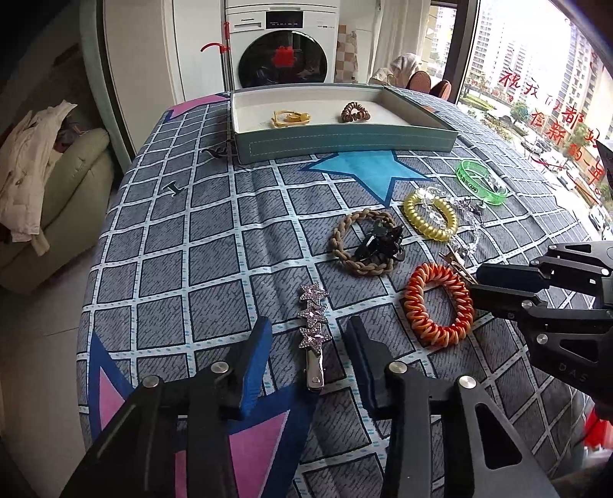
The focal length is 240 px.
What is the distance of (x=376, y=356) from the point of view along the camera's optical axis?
8.5cm

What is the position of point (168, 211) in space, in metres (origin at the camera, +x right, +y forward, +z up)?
(-0.128, 0.183, 0.046)

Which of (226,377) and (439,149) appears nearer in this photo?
(226,377)

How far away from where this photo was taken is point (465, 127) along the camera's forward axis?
0.367 meters

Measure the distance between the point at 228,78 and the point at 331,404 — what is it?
1187 mm

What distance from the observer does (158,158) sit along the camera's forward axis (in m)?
0.241

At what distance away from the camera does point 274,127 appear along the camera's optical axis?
26.3 cm

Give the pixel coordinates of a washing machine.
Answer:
(282, 42)

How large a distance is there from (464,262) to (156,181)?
30.9 centimetres

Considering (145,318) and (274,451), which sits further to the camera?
(145,318)

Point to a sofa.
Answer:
[50, 199]

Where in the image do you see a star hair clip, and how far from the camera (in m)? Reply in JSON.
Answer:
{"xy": [313, 321], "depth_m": 0.125}

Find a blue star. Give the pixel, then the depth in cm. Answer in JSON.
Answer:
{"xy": [368, 169], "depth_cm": 21.9}

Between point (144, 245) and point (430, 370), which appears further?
point (144, 245)

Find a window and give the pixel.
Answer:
[536, 96]

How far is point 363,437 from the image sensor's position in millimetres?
91

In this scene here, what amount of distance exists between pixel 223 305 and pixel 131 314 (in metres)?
0.071

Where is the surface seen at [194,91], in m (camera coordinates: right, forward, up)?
(-0.617, 0.916, 0.916)

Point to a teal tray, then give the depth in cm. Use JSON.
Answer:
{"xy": [345, 143], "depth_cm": 22.7}

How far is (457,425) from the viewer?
49 millimetres

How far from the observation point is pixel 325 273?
0.482 feet

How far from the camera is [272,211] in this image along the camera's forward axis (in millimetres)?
176
